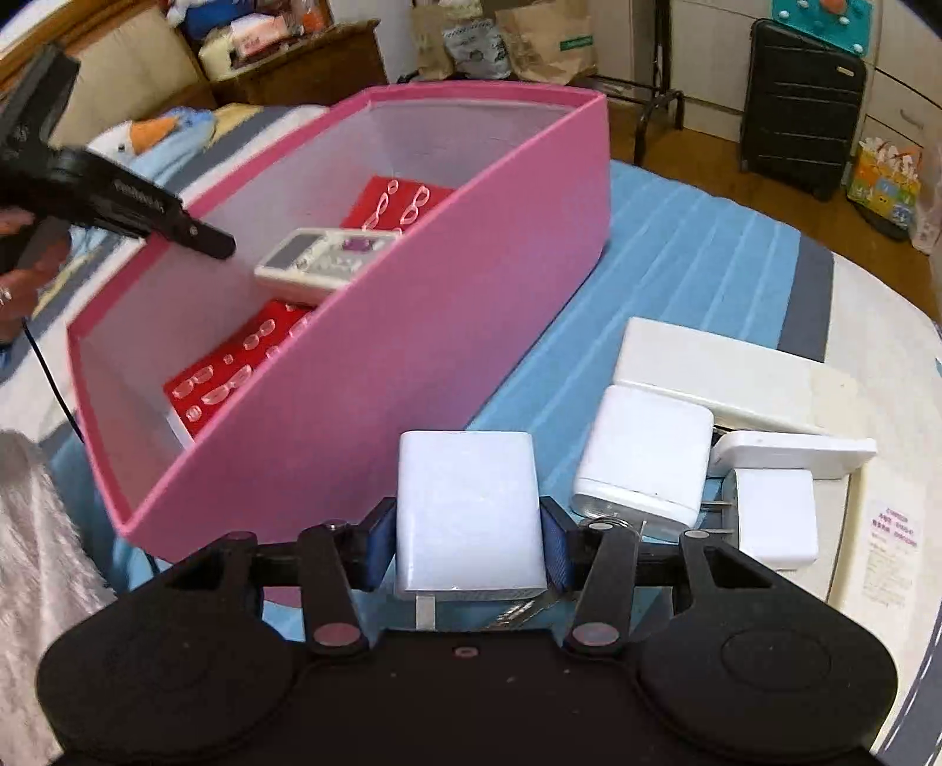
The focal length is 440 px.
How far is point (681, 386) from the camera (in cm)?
18.1
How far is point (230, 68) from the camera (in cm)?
73.7
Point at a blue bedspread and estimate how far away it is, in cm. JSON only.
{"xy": [677, 254], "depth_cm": 25.9}
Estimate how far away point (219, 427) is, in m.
0.105
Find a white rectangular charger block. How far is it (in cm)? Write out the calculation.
Location: (468, 507)
Opposite edges: (396, 530), (541, 530)
Size in the image = 541 − 396 = 145 px
Real size ≈ 4.1 cm
Distance = focal length × real size ÷ size in the image = 440 × 4.1 ÷ 145 = 12.4 cm
